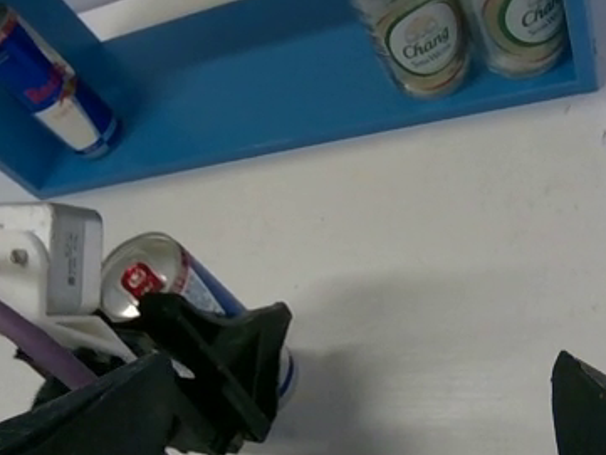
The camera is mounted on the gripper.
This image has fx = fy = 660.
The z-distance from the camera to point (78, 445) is 10.7 centimeters.
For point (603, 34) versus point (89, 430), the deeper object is point (603, 34).
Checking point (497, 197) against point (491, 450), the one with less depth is point (491, 450).
